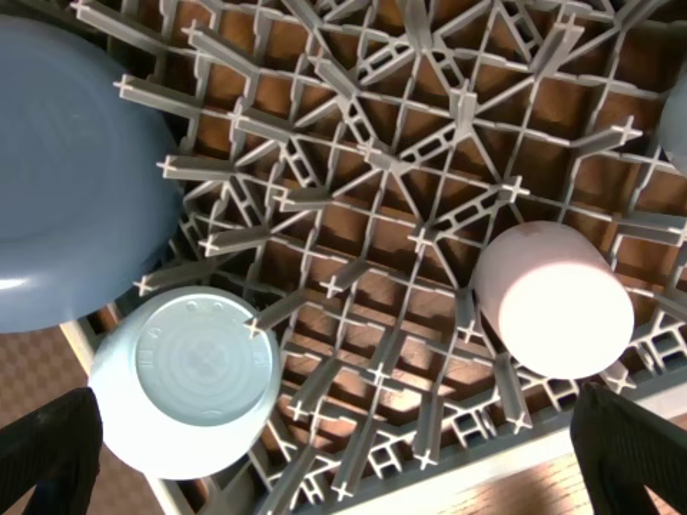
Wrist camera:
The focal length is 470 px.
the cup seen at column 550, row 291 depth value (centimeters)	21
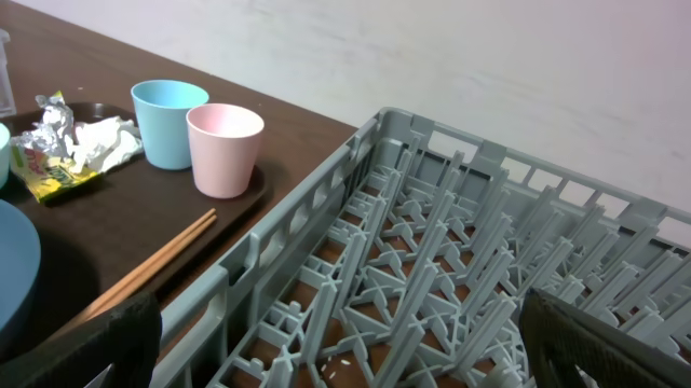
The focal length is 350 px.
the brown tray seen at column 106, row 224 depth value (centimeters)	32
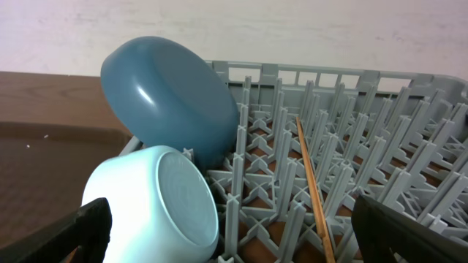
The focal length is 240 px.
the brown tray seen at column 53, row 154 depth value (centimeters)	36
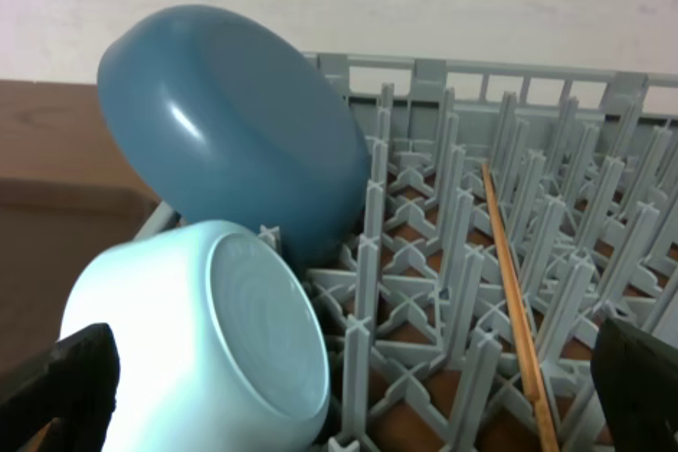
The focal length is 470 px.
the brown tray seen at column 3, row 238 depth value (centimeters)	36
